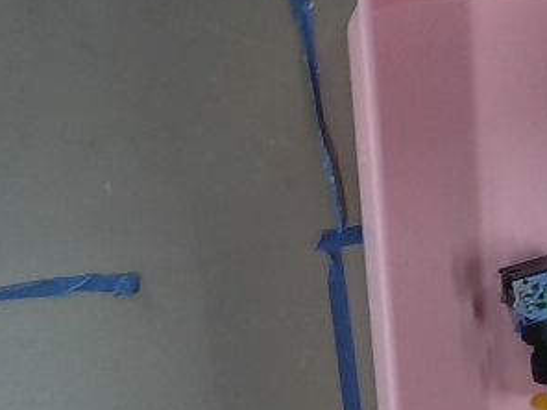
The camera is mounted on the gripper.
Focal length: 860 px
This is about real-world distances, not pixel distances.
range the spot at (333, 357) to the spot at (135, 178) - 138 millimetres
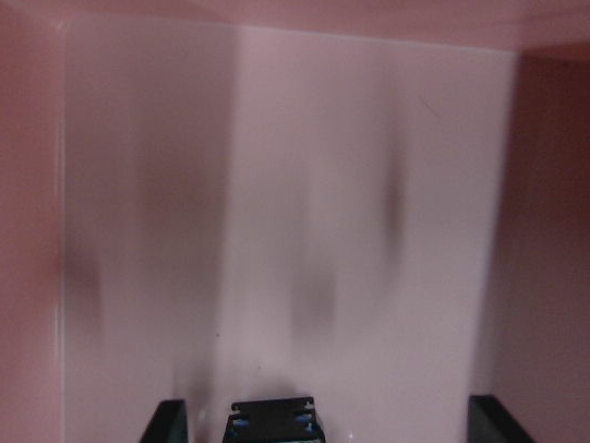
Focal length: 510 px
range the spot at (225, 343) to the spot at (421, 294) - 75 millimetres
